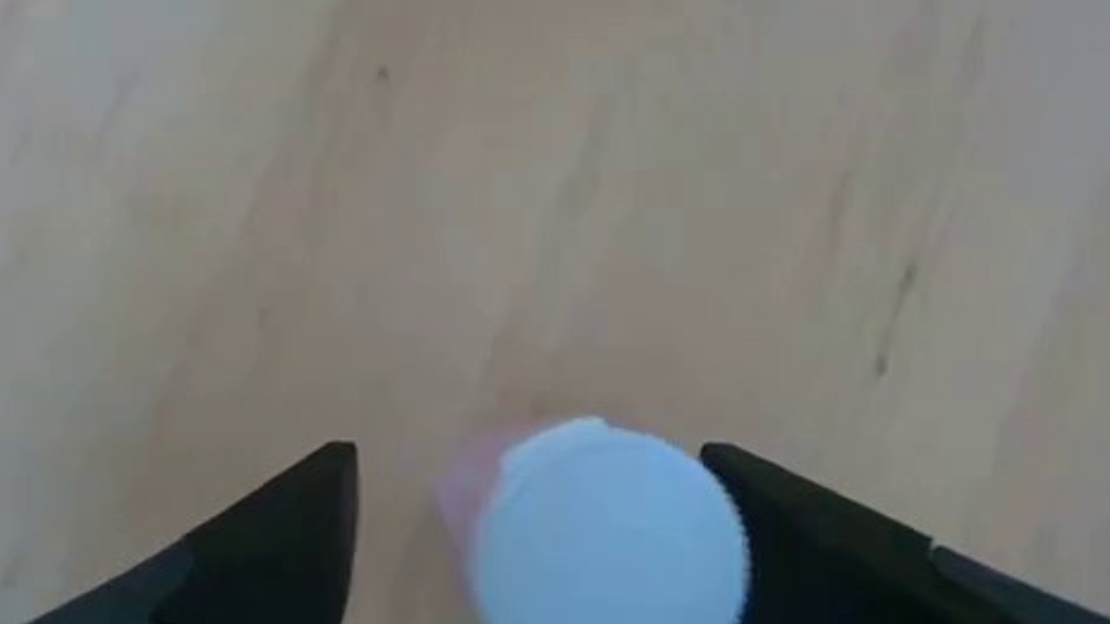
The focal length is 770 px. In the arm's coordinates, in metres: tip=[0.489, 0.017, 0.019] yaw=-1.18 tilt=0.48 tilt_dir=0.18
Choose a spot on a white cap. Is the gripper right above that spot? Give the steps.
White cap: pixel (611, 567)
Where the gripper would land: (532, 493)
Gap right in the picture ≈ 0.000 m
Gap up in the picture ≈ -0.004 m
Picture right, in the arm's axes = (cos(yaw), sin(yaw)) = (cos(-1.18), sin(-1.18)) = (0.381, -0.925)
Picture up, in the arm's axes = (-sin(yaw), cos(yaw)) = (0.925, 0.381)
Move = gap right × picture right + gap up × picture up = 0.000 × (0.381, -0.925) + (-0.004) × (0.925, 0.381) = (-0.004, -0.002) m
New position = tip + move = (0.489, 0.017) + (-0.004, -0.002) = (0.485, 0.015) m
Length of the move = √((-0.004)² + (-0.002)²) = 0.004 m
Lined up (within 0.02 m)? 0.004 < 0.02, so yes
